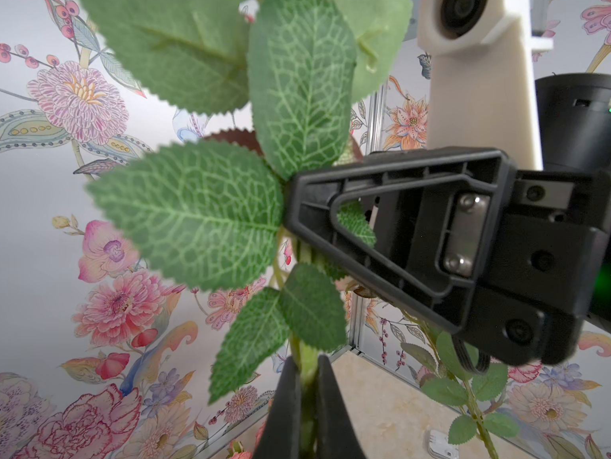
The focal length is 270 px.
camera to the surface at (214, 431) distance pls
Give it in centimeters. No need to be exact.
roughly 60 centimeters
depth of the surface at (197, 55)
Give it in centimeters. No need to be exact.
roughly 6 centimeters
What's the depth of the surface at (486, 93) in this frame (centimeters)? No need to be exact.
roughly 10 centimeters
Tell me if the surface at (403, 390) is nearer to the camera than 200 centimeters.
yep
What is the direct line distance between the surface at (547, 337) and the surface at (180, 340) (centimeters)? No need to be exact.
roughly 55 centimeters
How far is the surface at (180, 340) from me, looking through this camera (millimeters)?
roughly 513 millimeters
